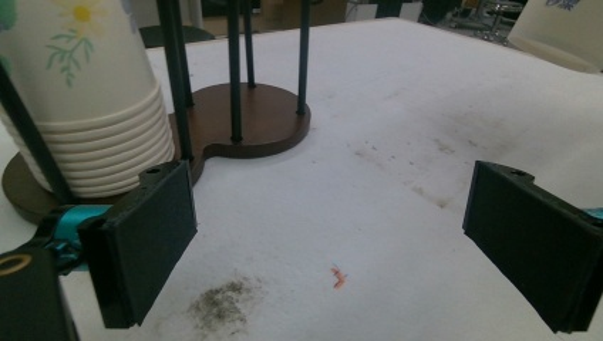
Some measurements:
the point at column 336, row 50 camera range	44.1 centimetres
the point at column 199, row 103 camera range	25.3 centimetres
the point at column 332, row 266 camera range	15.3 centimetres
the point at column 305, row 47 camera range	21.8 centimetres
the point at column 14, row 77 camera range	12.1 centimetres
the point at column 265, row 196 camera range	18.8 centimetres
